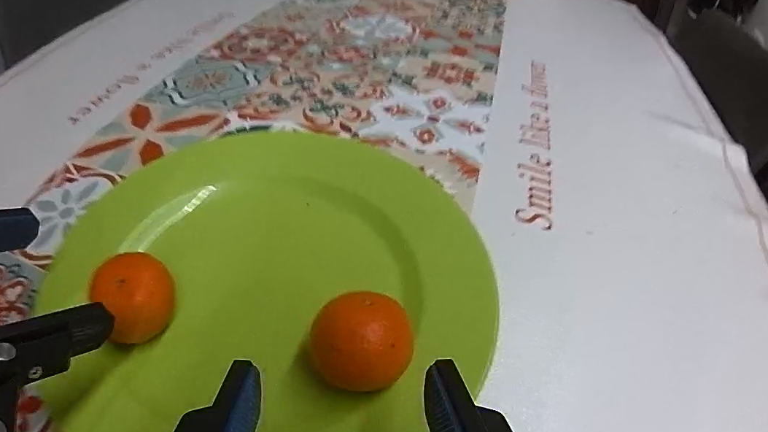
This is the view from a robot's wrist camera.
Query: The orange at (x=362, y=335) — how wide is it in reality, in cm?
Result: 3.9 cm
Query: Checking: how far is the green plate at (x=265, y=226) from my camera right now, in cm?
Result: 23.9 cm
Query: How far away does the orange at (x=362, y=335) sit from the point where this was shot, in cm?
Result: 15.8 cm
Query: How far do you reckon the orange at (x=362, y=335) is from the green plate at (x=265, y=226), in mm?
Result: 104 mm
